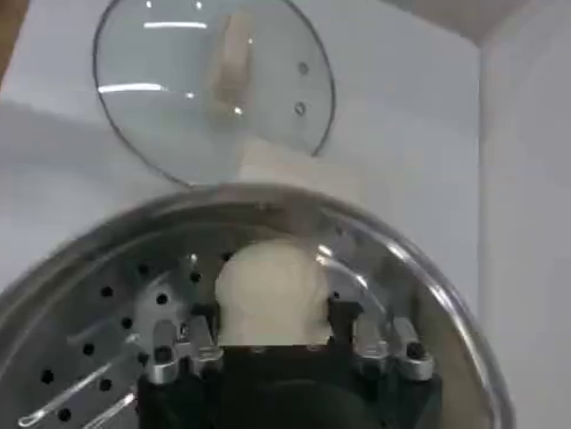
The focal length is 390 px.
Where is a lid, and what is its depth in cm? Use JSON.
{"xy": [212, 68], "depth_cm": 40.4}
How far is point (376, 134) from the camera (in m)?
0.499
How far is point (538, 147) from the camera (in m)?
0.480
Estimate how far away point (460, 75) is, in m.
0.570
